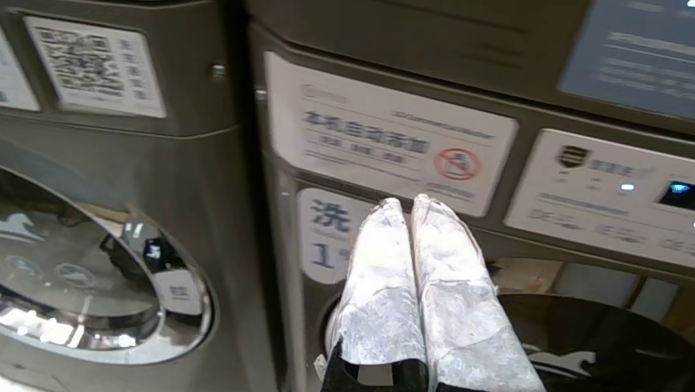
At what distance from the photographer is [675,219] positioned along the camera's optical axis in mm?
397

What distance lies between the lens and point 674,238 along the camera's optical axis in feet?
1.35

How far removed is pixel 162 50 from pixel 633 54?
34.4 cm

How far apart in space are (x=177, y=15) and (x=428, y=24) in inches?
8.01

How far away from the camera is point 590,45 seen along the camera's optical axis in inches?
12.69

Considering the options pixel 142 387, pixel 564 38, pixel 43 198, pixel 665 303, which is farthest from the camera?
pixel 142 387

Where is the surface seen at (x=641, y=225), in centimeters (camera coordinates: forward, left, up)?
(40.9, -22.5, -2.3)

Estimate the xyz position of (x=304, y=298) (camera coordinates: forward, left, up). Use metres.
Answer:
(0.638, 0.051, -0.121)

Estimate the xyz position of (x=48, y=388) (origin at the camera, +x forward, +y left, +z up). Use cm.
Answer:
(113.7, 63.2, -40.6)

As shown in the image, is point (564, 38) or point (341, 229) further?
point (341, 229)

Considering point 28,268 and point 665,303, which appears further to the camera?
point 28,268

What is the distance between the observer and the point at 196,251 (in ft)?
2.16

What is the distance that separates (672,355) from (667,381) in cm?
6.1

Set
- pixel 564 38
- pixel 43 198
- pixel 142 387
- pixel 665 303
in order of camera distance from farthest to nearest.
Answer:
1. pixel 142 387
2. pixel 43 198
3. pixel 665 303
4. pixel 564 38

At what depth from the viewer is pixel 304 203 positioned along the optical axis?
1.676 ft

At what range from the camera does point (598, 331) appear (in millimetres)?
543

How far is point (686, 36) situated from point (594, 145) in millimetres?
88

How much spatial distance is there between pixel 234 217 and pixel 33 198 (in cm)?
24.2

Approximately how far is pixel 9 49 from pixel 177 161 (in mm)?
162

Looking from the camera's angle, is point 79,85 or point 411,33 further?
point 79,85

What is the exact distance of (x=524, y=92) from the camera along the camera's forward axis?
1.171ft

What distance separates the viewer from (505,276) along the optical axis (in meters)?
0.50

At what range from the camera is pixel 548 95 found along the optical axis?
0.35 metres
